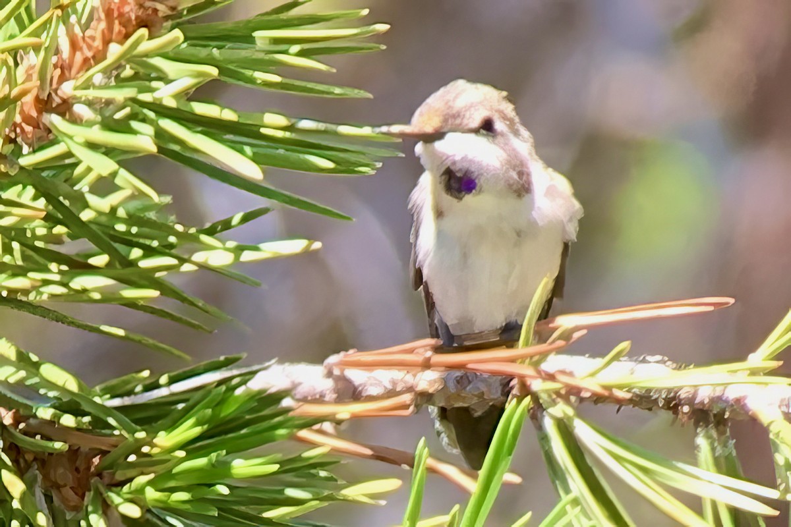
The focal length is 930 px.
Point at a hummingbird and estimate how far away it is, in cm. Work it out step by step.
Pixel: (482, 234)
Endpoints: (482, 85), (482, 464)
Apparent size = 464 − 85 = 379 px
Actual size ≈ 7.6 cm
Distance = focal length × actual size ÷ apparent size = 930 × 7.6 ÷ 379 = 18.6 cm
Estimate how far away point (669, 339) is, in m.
0.23
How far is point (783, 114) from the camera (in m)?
0.22
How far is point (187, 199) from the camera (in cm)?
22.4
